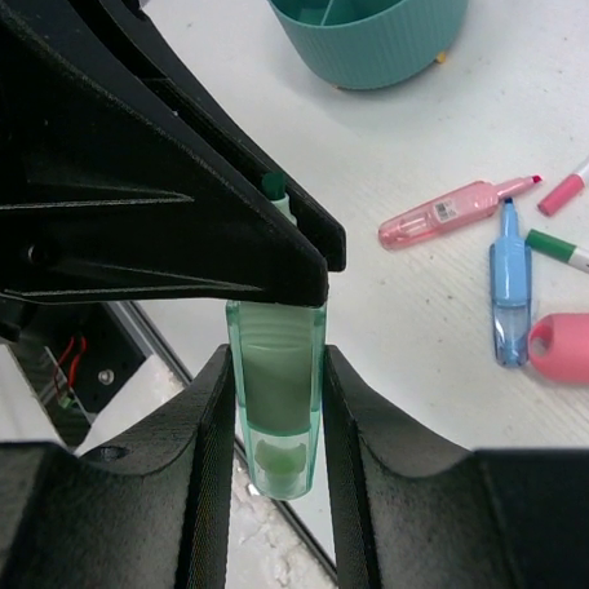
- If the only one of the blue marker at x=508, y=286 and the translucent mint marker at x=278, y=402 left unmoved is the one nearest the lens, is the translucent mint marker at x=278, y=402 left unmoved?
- yes
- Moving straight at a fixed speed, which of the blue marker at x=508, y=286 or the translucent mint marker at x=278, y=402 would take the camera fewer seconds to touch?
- the translucent mint marker
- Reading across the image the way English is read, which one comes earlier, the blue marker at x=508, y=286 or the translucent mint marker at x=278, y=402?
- the translucent mint marker
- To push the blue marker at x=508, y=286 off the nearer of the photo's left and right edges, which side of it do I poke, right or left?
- left
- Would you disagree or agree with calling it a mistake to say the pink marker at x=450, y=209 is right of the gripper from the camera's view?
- disagree
